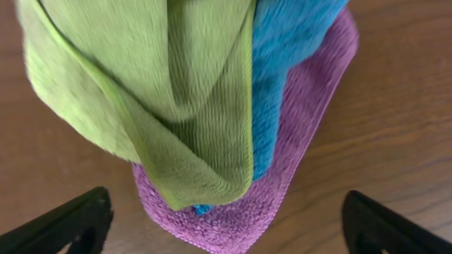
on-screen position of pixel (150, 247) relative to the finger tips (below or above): Below
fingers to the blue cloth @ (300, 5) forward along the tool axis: 68 mm
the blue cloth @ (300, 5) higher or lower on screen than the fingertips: Higher
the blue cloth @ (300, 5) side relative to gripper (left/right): Right
